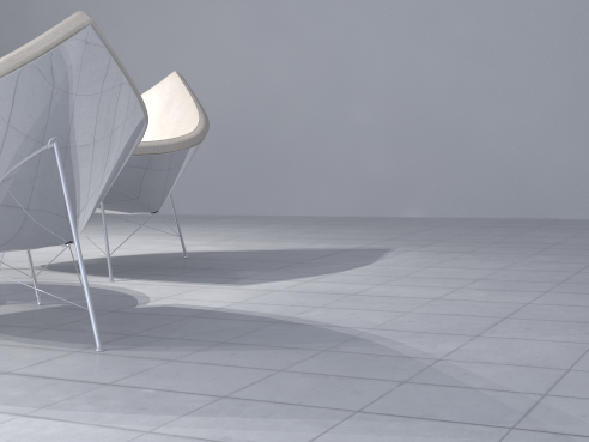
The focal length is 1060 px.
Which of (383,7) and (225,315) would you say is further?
(383,7)

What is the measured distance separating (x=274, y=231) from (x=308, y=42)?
165 cm

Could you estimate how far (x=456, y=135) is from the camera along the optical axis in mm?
6376

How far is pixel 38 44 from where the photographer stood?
225 cm

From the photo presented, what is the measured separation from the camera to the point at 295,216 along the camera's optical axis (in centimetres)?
678

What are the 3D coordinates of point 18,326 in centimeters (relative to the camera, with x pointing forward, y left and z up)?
(267, 71, -27)

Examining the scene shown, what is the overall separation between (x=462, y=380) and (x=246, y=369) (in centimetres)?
42

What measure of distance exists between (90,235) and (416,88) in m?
2.20

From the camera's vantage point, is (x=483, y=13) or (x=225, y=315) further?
(x=483, y=13)

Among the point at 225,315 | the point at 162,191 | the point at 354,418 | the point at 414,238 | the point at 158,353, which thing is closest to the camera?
the point at 354,418

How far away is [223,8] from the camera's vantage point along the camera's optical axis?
6932 millimetres

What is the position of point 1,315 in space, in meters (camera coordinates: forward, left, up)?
(2.85, 0.80, -0.26)

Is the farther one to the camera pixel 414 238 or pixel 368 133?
pixel 368 133

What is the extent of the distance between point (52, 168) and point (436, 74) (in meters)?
4.26

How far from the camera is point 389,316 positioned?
9.14 feet

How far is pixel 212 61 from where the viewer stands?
22.9 ft

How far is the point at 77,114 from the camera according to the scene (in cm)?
241

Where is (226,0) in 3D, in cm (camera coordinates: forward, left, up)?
(691, 44, 145)

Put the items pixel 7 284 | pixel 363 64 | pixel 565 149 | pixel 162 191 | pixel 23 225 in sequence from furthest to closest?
1. pixel 363 64
2. pixel 565 149
3. pixel 162 191
4. pixel 7 284
5. pixel 23 225

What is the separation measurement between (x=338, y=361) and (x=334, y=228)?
11.6ft

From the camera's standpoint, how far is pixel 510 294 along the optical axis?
10.4 feet

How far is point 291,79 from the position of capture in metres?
6.77

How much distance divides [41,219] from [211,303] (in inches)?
27.0
